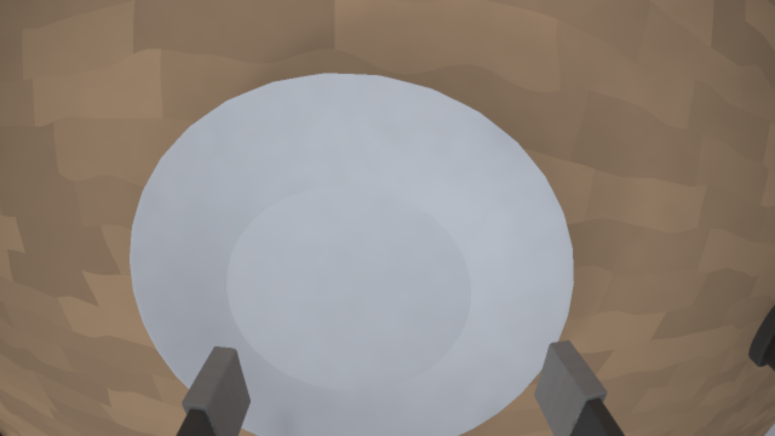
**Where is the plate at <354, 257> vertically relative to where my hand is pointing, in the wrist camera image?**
up 11mm

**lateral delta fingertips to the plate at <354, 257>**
left 15mm

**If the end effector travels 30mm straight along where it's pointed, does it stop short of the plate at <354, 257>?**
yes

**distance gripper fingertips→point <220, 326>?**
about 118mm

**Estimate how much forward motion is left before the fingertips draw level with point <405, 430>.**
about 66mm

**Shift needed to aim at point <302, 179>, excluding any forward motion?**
left 36mm and up 48mm

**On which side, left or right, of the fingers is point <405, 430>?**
right

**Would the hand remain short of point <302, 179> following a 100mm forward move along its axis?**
no

